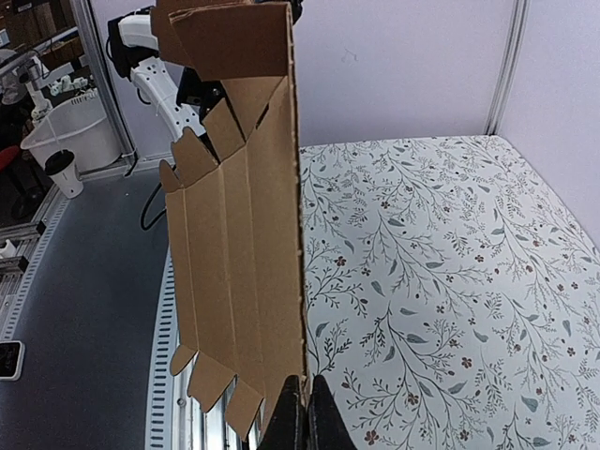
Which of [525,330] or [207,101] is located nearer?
[207,101]

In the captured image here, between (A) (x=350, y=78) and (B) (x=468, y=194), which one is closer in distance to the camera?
(B) (x=468, y=194)

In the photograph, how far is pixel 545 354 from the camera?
0.36 metres

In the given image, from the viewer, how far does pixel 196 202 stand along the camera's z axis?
0.838 feet

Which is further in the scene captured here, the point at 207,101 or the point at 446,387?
the point at 446,387

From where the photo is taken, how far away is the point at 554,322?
396mm

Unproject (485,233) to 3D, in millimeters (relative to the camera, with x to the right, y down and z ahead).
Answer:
(348, 21, 538)

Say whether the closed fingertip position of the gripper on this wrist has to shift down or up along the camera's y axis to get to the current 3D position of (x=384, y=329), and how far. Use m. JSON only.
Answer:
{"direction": "down", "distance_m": 0.099}

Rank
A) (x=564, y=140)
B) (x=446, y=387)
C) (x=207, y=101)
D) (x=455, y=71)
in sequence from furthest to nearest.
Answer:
(x=455, y=71), (x=564, y=140), (x=446, y=387), (x=207, y=101)

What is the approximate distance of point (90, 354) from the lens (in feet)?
1.33

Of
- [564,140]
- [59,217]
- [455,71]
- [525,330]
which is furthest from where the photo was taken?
[455,71]

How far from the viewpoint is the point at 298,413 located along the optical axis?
7.1 cm

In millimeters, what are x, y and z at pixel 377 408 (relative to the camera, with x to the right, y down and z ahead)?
(96, 235, 351)

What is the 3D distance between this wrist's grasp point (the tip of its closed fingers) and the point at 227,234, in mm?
143

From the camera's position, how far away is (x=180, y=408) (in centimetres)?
35.6

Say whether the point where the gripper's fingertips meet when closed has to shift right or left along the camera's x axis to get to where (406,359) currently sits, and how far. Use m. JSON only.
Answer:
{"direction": "right", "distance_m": 0.142}

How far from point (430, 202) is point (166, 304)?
1.713ft

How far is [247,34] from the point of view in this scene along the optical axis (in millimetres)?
96

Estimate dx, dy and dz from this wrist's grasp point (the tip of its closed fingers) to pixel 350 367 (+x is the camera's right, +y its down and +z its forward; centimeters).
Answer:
(6.3, 14.0, 30.0)

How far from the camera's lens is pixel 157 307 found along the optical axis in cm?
46.9

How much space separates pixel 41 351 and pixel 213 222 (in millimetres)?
478

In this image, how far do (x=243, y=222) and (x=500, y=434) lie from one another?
41.8 cm

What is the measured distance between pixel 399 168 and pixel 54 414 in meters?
0.81

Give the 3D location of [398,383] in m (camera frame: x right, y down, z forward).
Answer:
(0.128, 0.212, 0.372)

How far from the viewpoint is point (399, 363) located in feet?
1.28

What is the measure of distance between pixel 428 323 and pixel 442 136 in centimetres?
55.3

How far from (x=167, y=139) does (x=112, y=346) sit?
0.53m
